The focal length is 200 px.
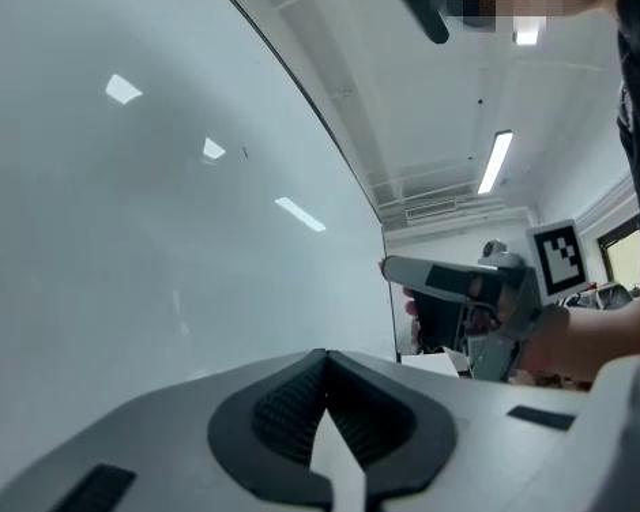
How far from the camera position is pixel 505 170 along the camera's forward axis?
2669 millimetres

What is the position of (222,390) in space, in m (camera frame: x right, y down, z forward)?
(-0.038, 0.053, 0.069)

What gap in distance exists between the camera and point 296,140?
0.281 metres

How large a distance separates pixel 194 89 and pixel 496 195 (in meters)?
4.793

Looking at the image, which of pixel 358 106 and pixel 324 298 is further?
pixel 358 106

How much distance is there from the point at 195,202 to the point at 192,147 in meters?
0.044

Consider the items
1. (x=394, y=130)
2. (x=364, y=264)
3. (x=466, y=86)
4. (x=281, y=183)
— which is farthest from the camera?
(x=394, y=130)

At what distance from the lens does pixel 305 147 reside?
1.021 feet

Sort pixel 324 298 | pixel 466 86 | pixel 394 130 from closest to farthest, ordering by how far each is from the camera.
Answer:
pixel 324 298
pixel 466 86
pixel 394 130

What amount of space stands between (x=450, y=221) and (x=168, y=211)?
4.339 m

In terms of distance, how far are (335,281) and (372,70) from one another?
7.926 feet

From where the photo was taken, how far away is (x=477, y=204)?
3.301 meters

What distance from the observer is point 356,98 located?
201.7 centimetres

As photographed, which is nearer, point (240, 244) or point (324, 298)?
point (240, 244)

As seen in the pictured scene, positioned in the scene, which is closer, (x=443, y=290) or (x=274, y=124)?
(x=443, y=290)

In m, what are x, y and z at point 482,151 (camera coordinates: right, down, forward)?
(2.608, -1.668, 2.540)

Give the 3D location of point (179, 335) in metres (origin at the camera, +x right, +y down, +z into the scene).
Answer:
(-0.084, 0.048, 0.105)

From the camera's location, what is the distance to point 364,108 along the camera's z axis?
1988mm

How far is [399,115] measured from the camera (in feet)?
7.119

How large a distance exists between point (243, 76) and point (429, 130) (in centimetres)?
308.7

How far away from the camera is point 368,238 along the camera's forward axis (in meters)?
0.612

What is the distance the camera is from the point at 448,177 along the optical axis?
10.547 feet

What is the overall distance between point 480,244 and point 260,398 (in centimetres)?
472.8
